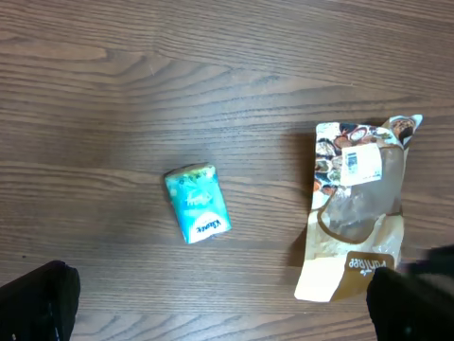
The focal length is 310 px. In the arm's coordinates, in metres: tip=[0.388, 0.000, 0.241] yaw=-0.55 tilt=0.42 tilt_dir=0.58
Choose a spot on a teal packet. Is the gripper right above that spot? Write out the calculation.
Teal packet: at (193, 185)
Spot straight below the gripper: (179, 189)
Offset right in the image ≈ 0.014 m
Offset up in the image ≈ 0.005 m
Image right, in the arm's axes = (cos(yaw), sin(yaw)) = (cos(-0.55), sin(-0.55)) = (0.853, -0.523)
Image up, in the arm's axes = (-sin(yaw), cos(yaw)) = (0.523, 0.853)
Move = offset right × image right + offset up × image up = 0.014 × (0.853, -0.523) + 0.005 × (0.523, 0.853) = (0.015, -0.003) m
New position = tip + move = (0.388, 0.000) + (0.015, -0.003) = (0.403, -0.003) m
Distance to move = √(0.015² + (-0.003)²) = 0.015 m
Lined up (within 0.02 m)? 0.015 < 0.02, so yes
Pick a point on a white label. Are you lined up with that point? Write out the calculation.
White label: at (361, 162)
Spot straight below the gripper: (179, 189)
Offset right in the image ≈ 0.191 m
Offset up in the image ≈ 0.028 m
Image right, in the arm's axes = (cos(yaw), sin(yaw)) = (cos(-0.55), sin(-0.55)) = (0.853, -0.523)
Image up, in the arm's axes = (-sin(yaw), cos(yaw)) = (0.523, 0.853)
Move = offset right × image right + offset up × image up = 0.191 × (0.853, -0.523) + 0.028 × (0.523, 0.853) = (0.178, -0.076) m
New position = tip + move = (0.388, 0.000) + (0.178, -0.076) = (0.566, -0.076) m
Distance to move = √(0.178² + (-0.076)²) = 0.194 m
Lined up (within 0.02 m)? 0.194 ≥ 0.02, so no
